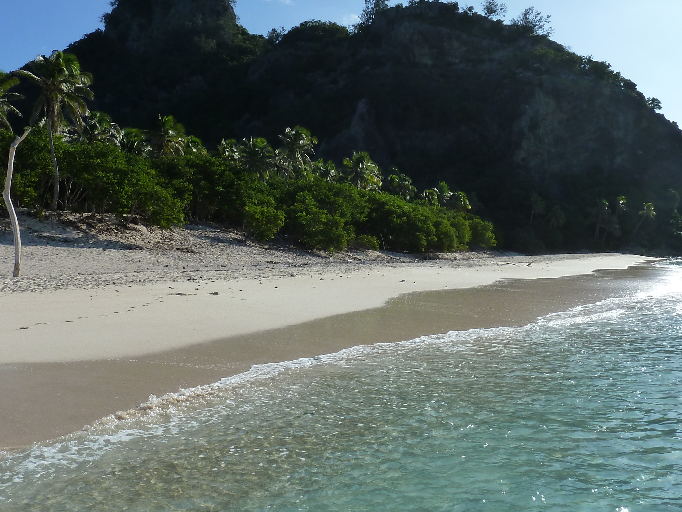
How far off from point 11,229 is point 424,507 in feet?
105

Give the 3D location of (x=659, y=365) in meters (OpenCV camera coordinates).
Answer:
(5.37, 1.82, 9.71)

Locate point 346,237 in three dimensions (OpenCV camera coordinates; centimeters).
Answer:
(40, -147, 4269)

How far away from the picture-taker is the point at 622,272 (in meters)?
40.6

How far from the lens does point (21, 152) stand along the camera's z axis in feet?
106

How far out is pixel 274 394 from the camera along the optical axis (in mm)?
7462

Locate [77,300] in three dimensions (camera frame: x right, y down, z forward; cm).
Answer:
(-633, 105, 1352)

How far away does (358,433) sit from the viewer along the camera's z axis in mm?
6211

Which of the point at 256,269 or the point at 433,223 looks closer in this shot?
the point at 256,269

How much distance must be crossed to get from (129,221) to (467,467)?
3237 centimetres

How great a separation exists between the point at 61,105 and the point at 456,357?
31.6 metres

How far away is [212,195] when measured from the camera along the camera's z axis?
40.8 m

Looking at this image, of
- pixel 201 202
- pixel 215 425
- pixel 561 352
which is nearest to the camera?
pixel 215 425

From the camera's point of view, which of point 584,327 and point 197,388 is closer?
point 197,388

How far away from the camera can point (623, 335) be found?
41.4ft

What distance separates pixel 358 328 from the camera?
40.9ft

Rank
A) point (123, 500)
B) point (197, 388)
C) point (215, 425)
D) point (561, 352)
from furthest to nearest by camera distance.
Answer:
point (561, 352) > point (197, 388) > point (215, 425) > point (123, 500)

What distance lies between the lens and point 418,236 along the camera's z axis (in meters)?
52.1

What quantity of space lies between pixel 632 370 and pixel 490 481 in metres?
5.39

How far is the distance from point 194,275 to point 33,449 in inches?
658

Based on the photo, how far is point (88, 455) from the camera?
541 centimetres

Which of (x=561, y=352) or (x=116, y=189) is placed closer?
(x=561, y=352)

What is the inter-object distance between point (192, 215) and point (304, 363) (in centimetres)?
3625
